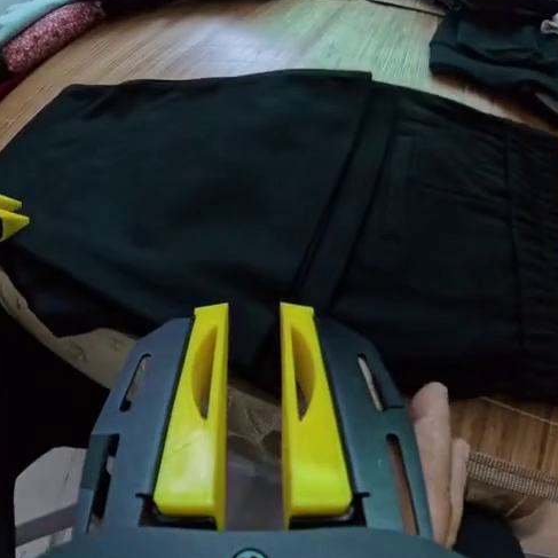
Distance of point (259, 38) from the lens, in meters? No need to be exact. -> Roughly 0.39 m.
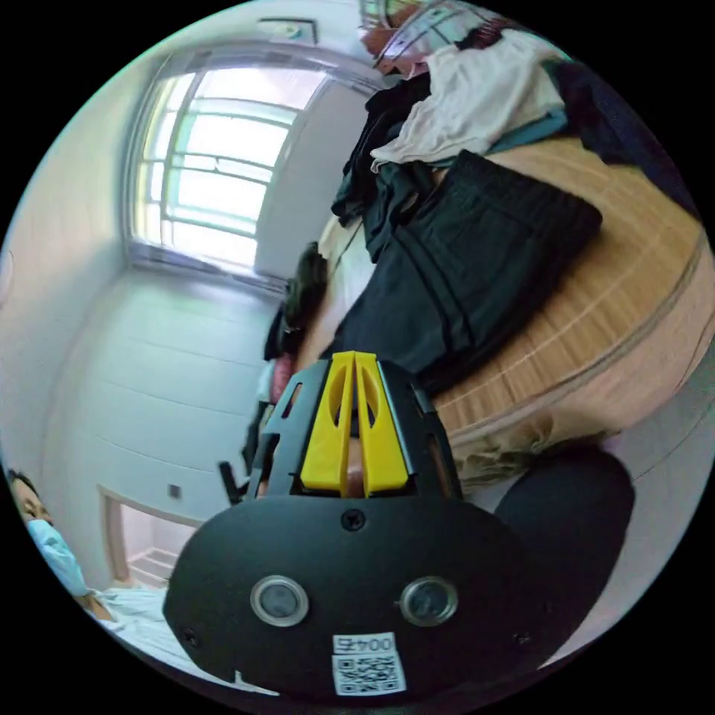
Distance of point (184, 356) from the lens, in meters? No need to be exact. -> Roughly 1.52 m.
